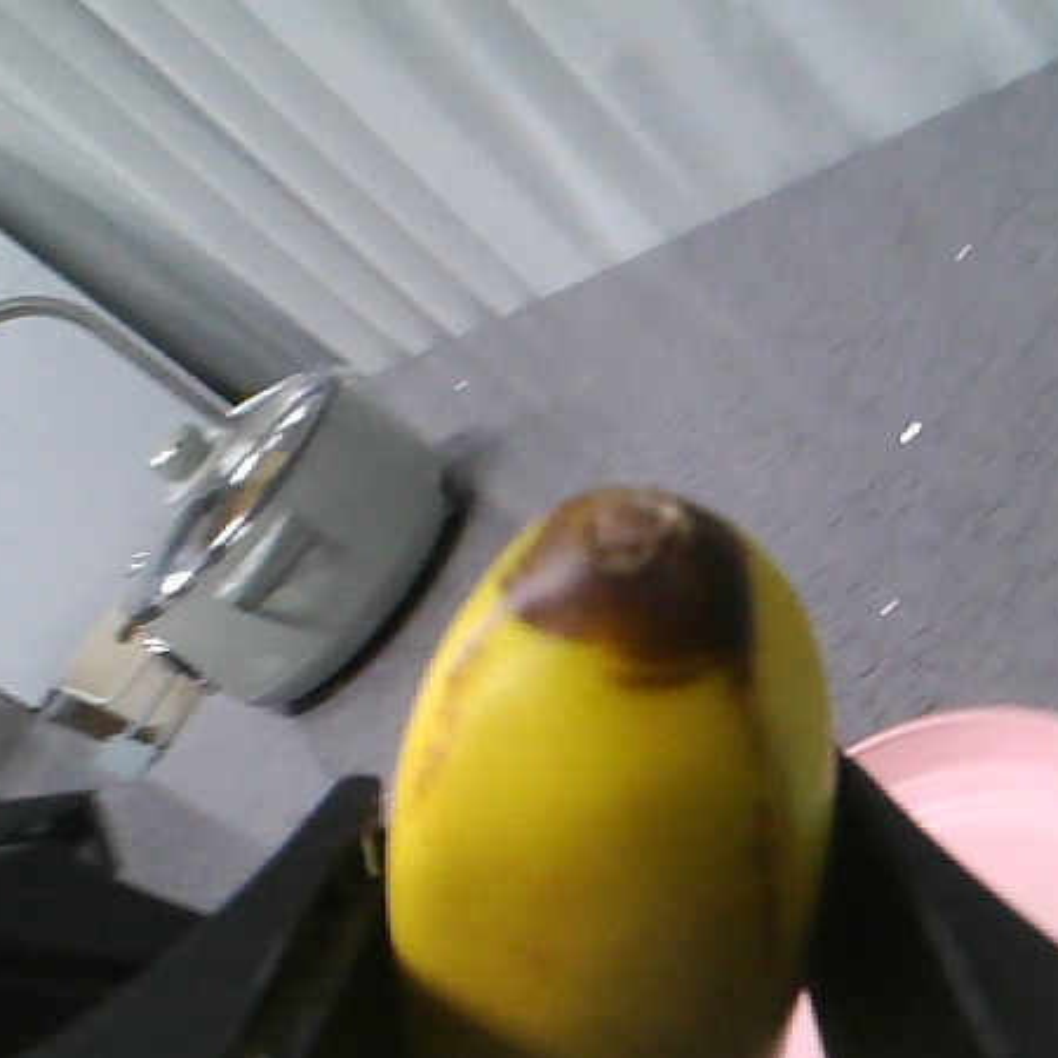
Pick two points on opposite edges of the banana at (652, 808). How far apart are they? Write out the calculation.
Physical size ≈ 3.6 cm
Opposite edges: (389, 808), (833, 808)
Size in the image = 833 − 389 = 444 px
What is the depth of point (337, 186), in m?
1.099
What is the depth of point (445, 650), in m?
0.092
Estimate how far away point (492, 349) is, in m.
1.122
